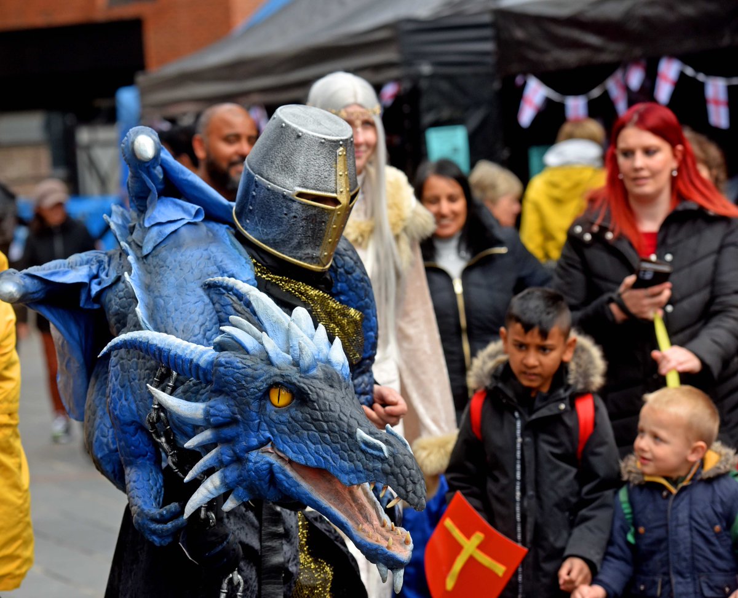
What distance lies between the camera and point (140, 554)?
2664 millimetres

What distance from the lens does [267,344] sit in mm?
2143

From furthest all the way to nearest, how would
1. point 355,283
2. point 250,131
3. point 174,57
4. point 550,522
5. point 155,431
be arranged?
point 174,57 → point 250,131 → point 550,522 → point 355,283 → point 155,431

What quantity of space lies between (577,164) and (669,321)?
325 centimetres

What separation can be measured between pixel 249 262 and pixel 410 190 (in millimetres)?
1766

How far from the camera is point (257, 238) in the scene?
259cm

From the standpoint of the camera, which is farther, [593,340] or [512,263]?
[512,263]

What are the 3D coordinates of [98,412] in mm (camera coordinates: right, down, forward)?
(-618, 260, 2592)

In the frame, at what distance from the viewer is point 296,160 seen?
2.54 meters

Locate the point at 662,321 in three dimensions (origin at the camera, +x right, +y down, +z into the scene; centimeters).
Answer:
(103, 8, 400)

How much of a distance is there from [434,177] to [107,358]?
2.59 meters

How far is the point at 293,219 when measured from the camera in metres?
2.54

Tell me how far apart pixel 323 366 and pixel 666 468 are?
179cm

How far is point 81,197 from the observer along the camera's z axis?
65.5 ft

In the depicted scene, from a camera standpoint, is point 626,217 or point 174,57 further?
point 174,57

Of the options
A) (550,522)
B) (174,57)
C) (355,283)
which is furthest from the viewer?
(174,57)

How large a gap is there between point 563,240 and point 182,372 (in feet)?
16.5

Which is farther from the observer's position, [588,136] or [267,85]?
[267,85]

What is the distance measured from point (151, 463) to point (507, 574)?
1422mm

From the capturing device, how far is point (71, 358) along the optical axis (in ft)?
9.05

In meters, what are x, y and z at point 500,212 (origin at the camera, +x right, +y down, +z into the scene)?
(0.80, -0.53, 6.90)

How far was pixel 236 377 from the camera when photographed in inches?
83.5

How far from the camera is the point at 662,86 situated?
7.69 m
